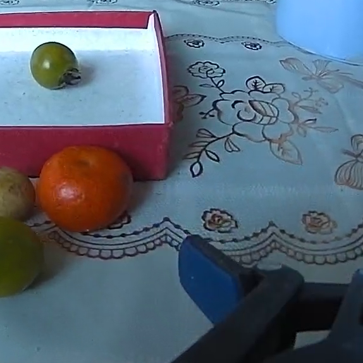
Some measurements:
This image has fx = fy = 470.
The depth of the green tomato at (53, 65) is 31 centimeters.
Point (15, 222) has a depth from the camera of 18 centimeters.
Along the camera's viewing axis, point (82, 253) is 21 centimeters out.
